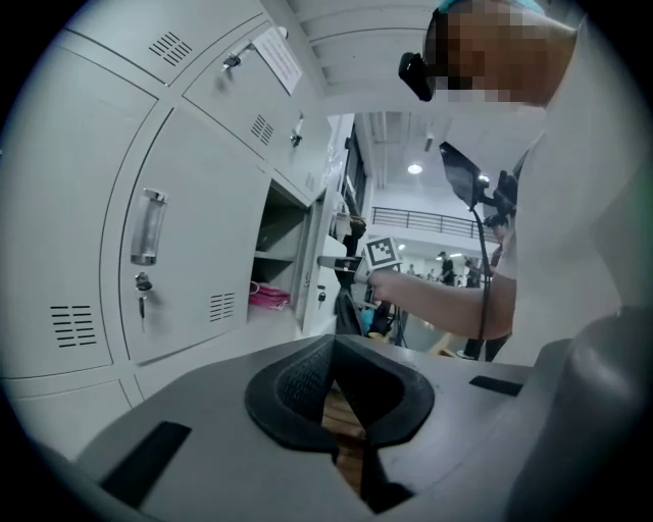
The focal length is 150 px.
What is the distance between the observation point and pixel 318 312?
2.644ft

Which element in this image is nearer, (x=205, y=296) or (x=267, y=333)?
(x=205, y=296)

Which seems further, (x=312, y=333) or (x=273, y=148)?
(x=312, y=333)

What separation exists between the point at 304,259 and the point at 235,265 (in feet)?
1.120

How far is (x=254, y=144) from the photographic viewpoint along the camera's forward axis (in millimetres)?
305

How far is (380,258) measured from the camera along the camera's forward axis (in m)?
0.314

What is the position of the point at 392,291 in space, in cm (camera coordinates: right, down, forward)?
(13.7, 6.6, 31.9)

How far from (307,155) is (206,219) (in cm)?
45.6

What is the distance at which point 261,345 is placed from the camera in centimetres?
45.3

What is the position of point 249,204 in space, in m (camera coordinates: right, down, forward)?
(-0.194, -0.138, 0.339)

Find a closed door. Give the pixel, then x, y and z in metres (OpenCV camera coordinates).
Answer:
(194, 255), at (-0.251, -0.010, 0.234)

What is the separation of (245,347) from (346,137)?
9.492 ft

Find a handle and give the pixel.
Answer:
(148, 225)

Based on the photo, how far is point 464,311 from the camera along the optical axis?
26.1cm

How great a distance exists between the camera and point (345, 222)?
1.573 metres

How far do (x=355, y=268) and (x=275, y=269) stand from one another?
462 mm

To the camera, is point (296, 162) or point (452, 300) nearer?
point (452, 300)

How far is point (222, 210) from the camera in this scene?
0.905 ft

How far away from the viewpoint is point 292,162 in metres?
0.454
